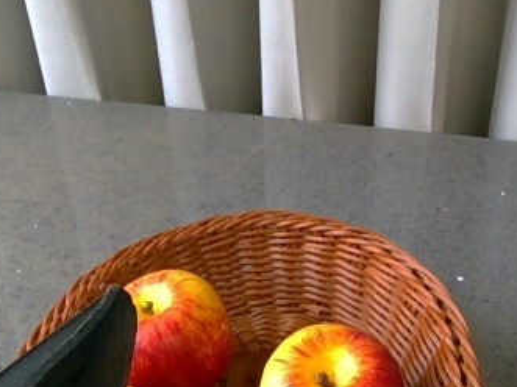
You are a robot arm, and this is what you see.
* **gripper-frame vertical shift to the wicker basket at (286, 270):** down: 19 centimeters
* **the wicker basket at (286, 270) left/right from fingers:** left: 3 centimeters
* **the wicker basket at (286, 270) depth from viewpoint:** 42 centimeters
